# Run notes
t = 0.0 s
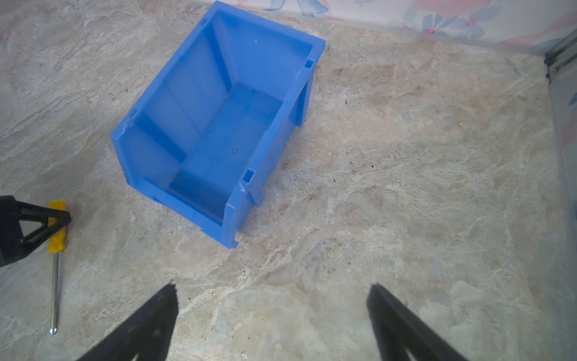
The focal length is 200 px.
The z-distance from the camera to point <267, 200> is 29.3 cm.
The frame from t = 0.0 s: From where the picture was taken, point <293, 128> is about 32.0 cm away.
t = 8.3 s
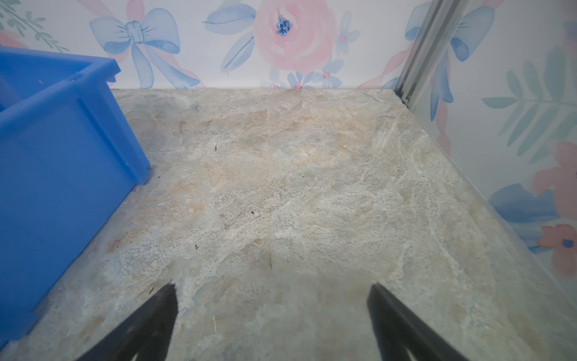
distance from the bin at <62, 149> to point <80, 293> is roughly 10.7 cm
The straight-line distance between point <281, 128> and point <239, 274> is 19.8 cm.
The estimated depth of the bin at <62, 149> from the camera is 14.7 cm.
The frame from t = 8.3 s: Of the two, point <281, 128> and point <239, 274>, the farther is point <281, 128>.
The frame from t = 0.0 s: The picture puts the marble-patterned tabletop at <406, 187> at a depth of 29.0 cm.
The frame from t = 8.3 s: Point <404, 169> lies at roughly 25.4 cm from the camera.
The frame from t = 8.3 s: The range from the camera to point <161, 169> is 24.8 cm.
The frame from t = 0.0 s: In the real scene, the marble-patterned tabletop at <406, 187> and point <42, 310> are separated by 51.3 cm, point to point.
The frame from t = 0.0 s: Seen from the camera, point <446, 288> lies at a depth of 25.2 cm.
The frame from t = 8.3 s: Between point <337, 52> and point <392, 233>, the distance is 33.3 cm.
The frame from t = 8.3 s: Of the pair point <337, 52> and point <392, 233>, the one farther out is point <337, 52>.
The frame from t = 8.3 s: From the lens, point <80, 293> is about 16.2 cm away.
